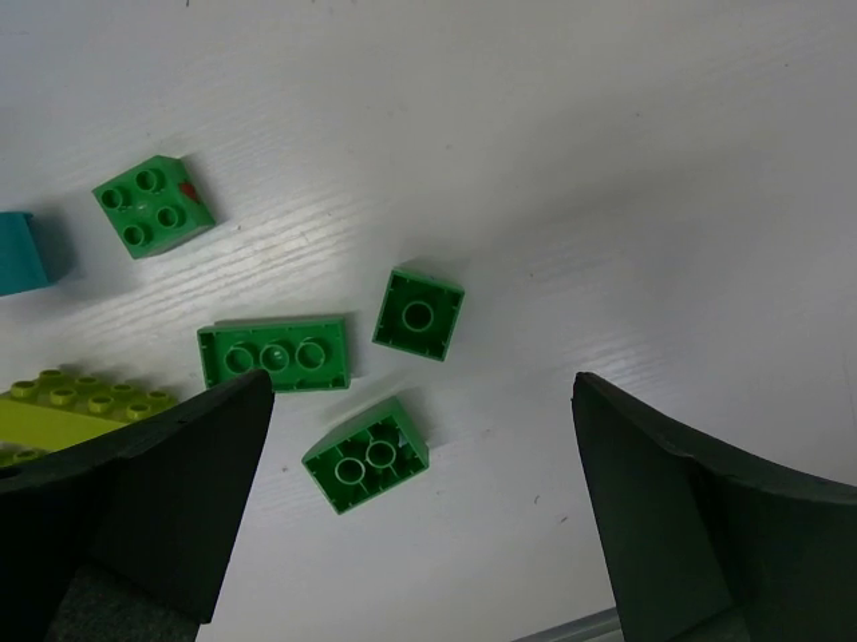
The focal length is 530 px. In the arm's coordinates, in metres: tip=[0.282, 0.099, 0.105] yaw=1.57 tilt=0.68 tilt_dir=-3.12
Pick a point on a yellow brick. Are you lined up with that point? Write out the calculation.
Yellow brick: pixel (55, 411)
Where the gripper would land if lowered straight down: (430, 329)
Gap right in the image ≈ -0.153 m
Gap up in the image ≈ -0.033 m
Image right, in the arm's axes = (cos(yaw), sin(yaw)) = (cos(1.57), sin(1.57)) = (0.001, 1.000)
Image up, in the arm's axes = (-sin(yaw), cos(yaw)) = (-1.000, 0.001)
Move = gap right × image right + gap up × image up = -0.153 × (0.001, 1.000) + (-0.033) × (-1.000, 0.001) = (0.033, -0.153) m
Goal = tip + move = (0.282, 0.099) + (0.033, -0.153) = (0.315, -0.054) m
Distance to move = √(0.033² + (-0.153)²) = 0.157 m
Lined up (within 0.02 m)? 0.157 ≥ 0.02, so no
